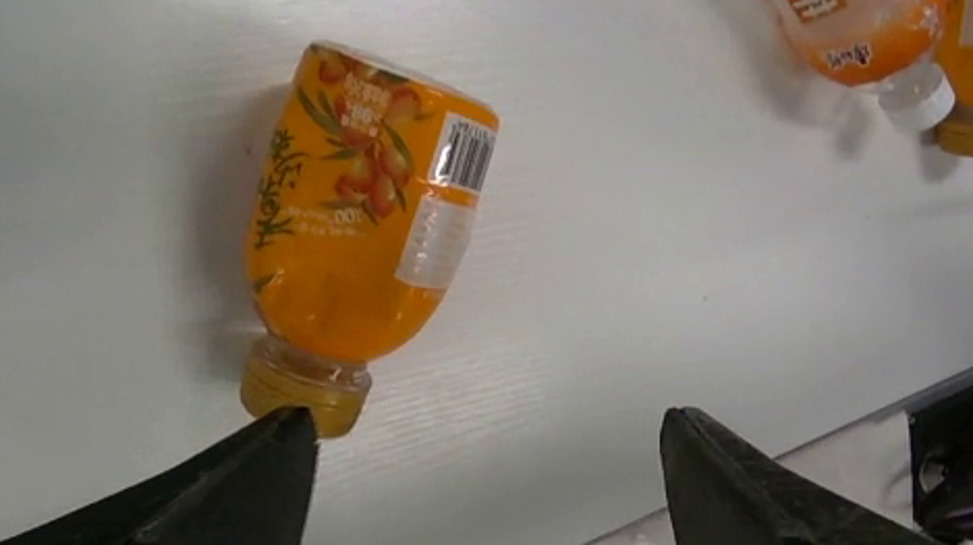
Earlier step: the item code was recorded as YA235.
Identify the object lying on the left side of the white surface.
It is a bottle of orange-coloured drink with a fruit design on it.
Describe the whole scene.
Bottles with orange packaging or contents lie on a pale surface, one on the left and others partly cut off at the top right. Two dark gripper fingers reach in from the bottom of the view. A dark object is partly visible in the bottom right corner.
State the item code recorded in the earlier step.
YA235
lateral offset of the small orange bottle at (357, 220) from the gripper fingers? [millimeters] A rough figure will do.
left 39 millimetres
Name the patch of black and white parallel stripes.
A barcode
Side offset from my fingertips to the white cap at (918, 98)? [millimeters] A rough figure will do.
right 195 millimetres
